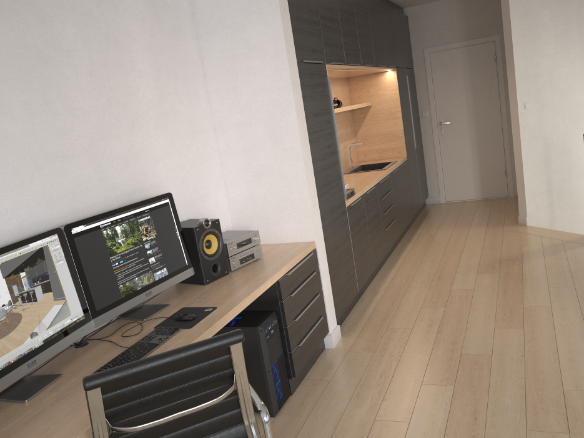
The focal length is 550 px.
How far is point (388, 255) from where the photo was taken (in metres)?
5.63

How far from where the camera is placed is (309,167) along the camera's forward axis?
3.61 m

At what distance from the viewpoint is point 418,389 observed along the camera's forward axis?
3.06 metres

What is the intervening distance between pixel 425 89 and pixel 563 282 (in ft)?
13.2

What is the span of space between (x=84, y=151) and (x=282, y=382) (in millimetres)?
1603

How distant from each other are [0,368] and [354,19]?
4063mm

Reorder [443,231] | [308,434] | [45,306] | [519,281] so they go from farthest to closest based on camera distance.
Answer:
[443,231] > [519,281] > [308,434] > [45,306]

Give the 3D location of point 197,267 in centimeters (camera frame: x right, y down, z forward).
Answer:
(-51, 27, 303)

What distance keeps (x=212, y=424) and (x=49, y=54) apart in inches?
68.4

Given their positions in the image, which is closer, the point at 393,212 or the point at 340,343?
the point at 340,343

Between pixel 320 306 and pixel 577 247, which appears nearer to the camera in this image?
pixel 320 306

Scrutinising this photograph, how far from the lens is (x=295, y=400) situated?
10.4ft

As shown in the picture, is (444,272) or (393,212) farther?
(393,212)

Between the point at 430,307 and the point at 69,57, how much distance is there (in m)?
2.98

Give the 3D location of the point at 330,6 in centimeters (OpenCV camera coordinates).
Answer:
(30, -165, 427)

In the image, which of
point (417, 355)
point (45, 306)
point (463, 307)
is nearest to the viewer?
point (45, 306)

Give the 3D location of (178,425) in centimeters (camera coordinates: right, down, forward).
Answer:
(-35, 64, 174)

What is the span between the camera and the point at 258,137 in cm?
360

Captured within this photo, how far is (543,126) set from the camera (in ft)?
19.2

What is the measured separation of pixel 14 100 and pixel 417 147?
5797 mm

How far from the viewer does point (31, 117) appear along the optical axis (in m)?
2.34

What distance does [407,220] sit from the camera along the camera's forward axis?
20.9 feet

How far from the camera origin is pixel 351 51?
4747mm
